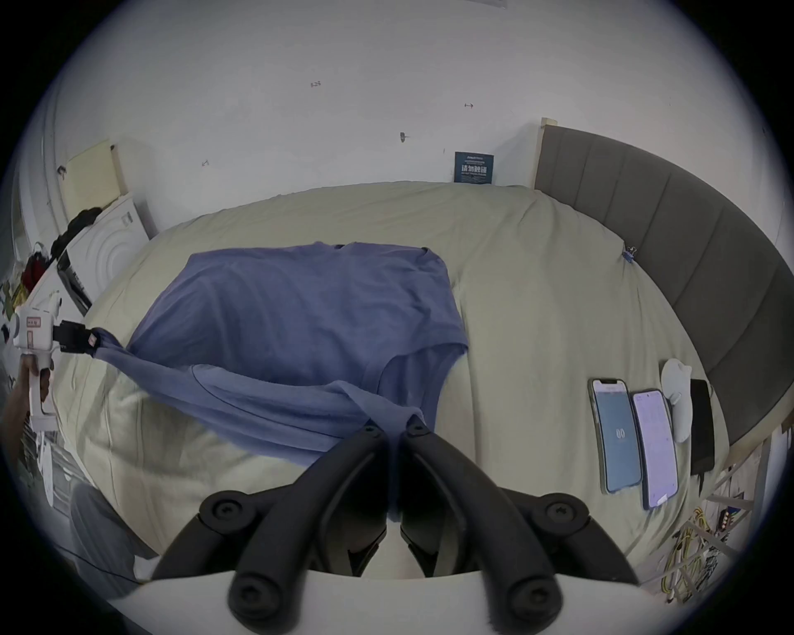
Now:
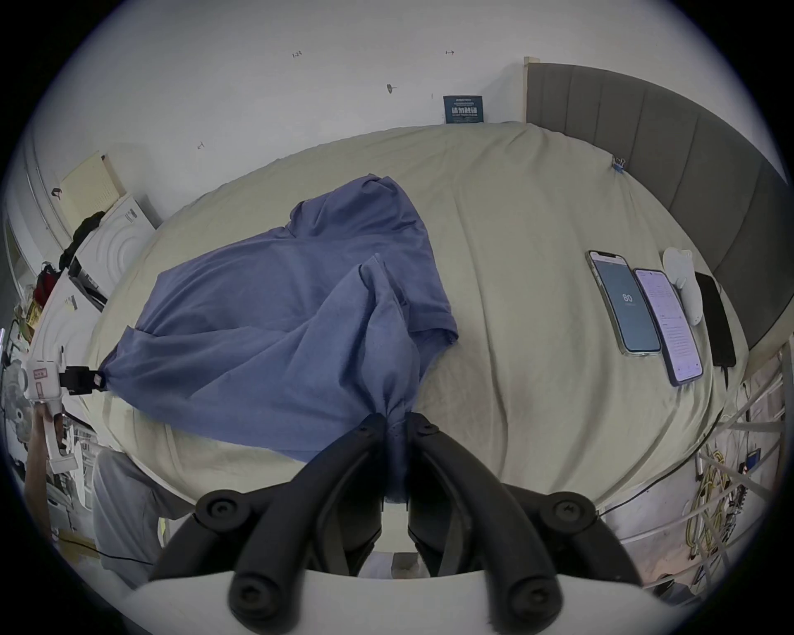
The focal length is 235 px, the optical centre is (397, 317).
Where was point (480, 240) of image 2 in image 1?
[484, 369]
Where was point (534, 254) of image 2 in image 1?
[537, 387]
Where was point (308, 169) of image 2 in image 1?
[307, 222]
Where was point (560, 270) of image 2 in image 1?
[560, 408]
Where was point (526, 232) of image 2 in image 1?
[532, 358]
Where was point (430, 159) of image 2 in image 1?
[437, 238]
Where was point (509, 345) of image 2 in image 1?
hidden
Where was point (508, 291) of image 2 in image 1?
[504, 437]
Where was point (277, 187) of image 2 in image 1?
[272, 238]
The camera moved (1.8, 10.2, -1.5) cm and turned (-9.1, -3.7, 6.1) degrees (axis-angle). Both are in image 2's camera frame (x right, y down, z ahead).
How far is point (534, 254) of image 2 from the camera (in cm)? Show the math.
Same point in image 1: (537, 387)
Lens distortion: too large to triangulate
Depth by eye: about 24.5 cm
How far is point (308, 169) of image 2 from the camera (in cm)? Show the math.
Same point in image 1: (307, 222)
Lens distortion: too large to triangulate
Depth by eye: about 55.4 cm
